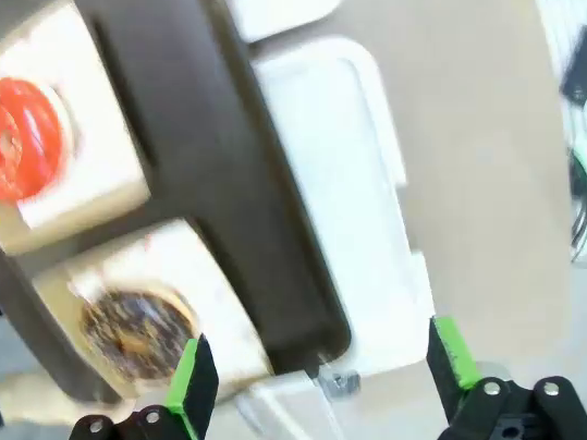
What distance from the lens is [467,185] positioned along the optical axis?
18.33 inches

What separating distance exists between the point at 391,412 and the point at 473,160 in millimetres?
453

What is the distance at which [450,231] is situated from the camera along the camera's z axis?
19.29 inches

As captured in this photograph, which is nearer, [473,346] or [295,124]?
[295,124]

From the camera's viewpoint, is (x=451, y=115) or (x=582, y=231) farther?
(x=582, y=231)

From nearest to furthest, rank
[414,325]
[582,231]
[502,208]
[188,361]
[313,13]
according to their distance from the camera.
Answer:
1. [188,361]
2. [313,13]
3. [502,208]
4. [414,325]
5. [582,231]

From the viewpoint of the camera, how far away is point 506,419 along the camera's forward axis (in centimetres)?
8.6

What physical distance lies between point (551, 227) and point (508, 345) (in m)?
0.218

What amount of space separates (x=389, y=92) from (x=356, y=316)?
30.1cm

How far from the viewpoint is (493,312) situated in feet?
1.781

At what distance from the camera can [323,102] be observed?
425 millimetres

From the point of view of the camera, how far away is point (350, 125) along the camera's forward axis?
43.5 cm

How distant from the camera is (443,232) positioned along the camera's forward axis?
19.33 inches

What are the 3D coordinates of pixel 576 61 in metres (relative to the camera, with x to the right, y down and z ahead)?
(0.482, -0.268, 0.508)

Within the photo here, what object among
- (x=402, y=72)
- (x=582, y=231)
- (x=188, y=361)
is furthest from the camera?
(x=582, y=231)

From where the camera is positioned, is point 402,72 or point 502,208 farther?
point 502,208

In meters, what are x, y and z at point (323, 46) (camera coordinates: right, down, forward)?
(0.032, -0.180, 0.382)

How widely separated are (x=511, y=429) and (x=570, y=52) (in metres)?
0.691

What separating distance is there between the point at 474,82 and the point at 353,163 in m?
0.179

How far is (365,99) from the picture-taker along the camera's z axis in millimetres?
410

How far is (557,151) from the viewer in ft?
1.456

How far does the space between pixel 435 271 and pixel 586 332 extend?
1415mm

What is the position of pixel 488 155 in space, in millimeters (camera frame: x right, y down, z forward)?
(244, -81, 449)
